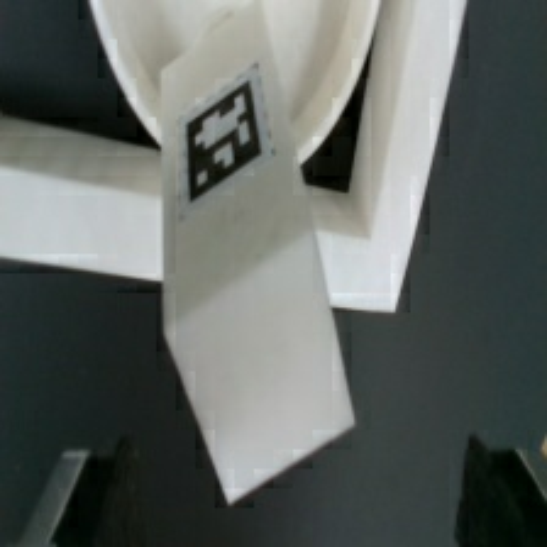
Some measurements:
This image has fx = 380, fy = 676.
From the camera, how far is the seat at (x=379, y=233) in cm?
about 16.4 cm

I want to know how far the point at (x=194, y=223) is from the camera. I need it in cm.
about 9.4 cm

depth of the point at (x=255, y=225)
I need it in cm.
about 8.7 cm

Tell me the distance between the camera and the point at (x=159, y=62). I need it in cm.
about 14.5 cm

